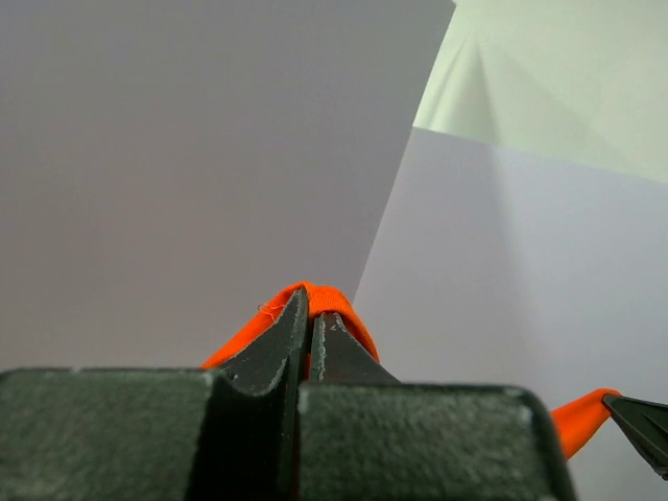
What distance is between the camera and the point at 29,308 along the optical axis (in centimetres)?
69.1

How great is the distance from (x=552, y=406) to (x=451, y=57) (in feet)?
3.022

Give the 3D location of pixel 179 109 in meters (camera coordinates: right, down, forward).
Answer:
(-0.268, -0.252, 0.710)

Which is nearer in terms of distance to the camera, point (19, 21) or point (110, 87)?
point (19, 21)

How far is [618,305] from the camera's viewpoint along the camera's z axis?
776mm

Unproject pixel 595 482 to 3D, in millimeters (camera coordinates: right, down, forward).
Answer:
(500, 436, 767)

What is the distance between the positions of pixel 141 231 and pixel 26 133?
0.231 meters

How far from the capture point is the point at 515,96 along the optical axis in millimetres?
1013

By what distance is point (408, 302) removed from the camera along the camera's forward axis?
1102 mm

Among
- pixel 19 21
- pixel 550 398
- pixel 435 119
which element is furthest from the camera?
pixel 435 119

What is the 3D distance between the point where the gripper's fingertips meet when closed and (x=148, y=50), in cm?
66.6

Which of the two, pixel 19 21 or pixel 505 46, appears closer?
pixel 19 21

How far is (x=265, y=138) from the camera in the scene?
0.840m

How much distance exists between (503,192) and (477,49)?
43.1 centimetres

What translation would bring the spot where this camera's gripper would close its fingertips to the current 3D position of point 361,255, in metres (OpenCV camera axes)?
(0.090, -0.012, 1.032)

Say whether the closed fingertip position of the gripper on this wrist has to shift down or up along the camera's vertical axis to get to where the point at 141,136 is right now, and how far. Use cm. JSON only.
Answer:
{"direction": "up", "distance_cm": 21.7}

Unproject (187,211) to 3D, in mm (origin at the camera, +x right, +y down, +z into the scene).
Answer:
(-283, -82, 794)

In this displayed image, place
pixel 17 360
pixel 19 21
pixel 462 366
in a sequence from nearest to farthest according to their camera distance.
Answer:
pixel 19 21
pixel 17 360
pixel 462 366

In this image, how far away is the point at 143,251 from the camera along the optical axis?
2.535 ft

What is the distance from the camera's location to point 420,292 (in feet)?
3.529

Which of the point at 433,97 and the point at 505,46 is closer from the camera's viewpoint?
the point at 505,46

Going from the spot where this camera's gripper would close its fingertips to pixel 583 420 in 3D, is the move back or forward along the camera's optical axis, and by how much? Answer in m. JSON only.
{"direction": "forward", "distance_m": 0.284}

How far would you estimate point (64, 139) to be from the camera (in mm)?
622

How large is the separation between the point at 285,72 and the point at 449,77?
542 mm

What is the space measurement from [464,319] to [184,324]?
0.649 meters

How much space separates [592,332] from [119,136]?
0.941m

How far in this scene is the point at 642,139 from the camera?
0.841m
